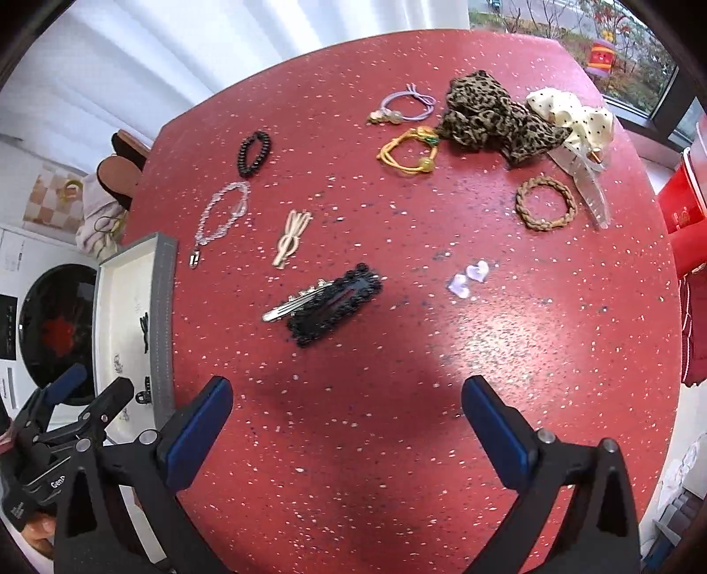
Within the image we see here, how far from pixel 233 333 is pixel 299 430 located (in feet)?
0.35

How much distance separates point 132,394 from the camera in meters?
0.14

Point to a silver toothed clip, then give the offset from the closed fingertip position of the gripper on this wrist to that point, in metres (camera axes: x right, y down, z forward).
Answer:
(294,303), offset (-0.043, -0.035, 0.087)

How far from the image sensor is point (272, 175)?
25.3 cm

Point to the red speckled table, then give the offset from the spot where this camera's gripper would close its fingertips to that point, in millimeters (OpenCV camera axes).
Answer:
(398,442), offset (38, 69, 53)

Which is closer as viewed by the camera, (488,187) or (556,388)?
(556,388)

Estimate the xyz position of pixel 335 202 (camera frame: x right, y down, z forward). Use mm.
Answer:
(-10, -86, 225)

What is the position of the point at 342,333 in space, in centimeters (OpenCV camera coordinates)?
(-0.3, 2.4, 20.7)

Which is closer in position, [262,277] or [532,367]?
[532,367]

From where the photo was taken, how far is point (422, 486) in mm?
170

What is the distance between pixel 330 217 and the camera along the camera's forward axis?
224 millimetres

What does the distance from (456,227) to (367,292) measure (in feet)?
0.28

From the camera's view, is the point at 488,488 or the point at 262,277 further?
the point at 262,277

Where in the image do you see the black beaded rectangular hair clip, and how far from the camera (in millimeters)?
[336, 309], 204 millimeters

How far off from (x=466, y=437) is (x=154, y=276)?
338 mm

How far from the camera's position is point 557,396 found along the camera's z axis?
0.15 m

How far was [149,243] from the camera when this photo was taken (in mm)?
276

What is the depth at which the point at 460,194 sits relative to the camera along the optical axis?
0.632 ft

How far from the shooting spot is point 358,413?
7.67 inches

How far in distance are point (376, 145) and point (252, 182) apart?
0.14 metres
